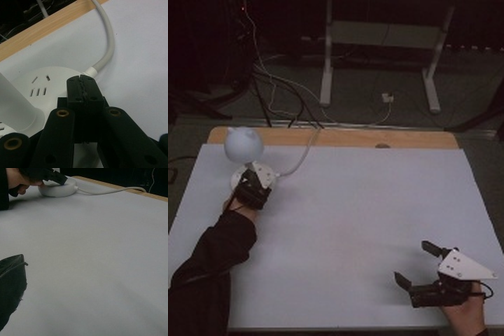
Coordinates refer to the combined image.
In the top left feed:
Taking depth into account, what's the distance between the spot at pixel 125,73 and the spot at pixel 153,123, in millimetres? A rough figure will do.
around 54 mm

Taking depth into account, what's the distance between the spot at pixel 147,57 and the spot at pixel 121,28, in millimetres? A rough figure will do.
around 59 mm

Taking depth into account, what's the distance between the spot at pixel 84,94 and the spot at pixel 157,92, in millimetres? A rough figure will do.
around 80 mm

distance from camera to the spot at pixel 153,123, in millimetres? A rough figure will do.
around 123 mm

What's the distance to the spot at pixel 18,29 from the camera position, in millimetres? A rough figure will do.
around 1696 mm

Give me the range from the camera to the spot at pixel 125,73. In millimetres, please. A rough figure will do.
around 156 mm

